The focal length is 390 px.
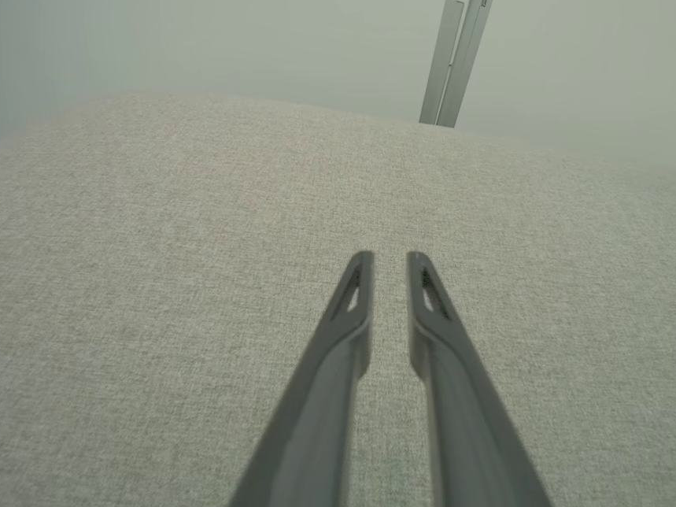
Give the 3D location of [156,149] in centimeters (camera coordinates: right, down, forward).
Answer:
(-14.4, -8.5, 32.0)

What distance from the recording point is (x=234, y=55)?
0.70m

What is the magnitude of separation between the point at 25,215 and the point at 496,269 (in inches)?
11.70

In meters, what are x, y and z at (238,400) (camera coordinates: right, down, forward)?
(-0.042, 0.063, 0.171)

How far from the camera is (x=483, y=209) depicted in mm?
288

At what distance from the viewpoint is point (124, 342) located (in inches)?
7.37

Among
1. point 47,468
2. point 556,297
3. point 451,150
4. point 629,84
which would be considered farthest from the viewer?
point 629,84

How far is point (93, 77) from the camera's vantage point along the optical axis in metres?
0.77

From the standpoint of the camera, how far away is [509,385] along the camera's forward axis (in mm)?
182

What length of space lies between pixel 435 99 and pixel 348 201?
53.4 cm

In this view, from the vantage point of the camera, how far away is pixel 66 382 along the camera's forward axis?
173 millimetres

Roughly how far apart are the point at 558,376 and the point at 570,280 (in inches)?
3.02

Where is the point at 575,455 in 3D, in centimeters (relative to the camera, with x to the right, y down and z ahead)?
(10.6, 9.1, 16.2)

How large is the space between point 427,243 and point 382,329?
0.08m

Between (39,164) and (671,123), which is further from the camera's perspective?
(671,123)

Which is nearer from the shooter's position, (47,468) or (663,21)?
(47,468)

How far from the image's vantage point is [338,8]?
0.63 meters

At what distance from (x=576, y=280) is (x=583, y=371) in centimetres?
6.9

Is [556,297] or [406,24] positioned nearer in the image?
[556,297]

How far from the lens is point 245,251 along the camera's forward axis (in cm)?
23.3

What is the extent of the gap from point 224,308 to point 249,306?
0.01m

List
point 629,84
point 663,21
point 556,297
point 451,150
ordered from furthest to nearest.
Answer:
point 629,84 > point 663,21 > point 451,150 > point 556,297

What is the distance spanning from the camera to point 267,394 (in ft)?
0.57
